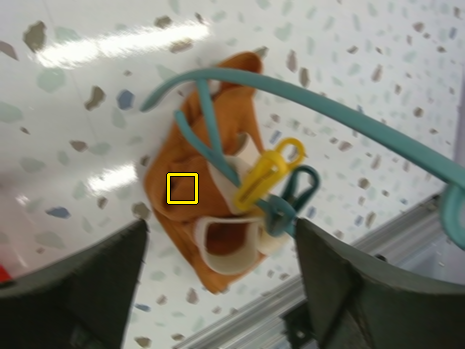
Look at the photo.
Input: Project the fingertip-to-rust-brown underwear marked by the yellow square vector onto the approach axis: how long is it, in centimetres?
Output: approx. 6.1 cm
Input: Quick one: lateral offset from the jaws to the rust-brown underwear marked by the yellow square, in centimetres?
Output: left: 3.4 cm
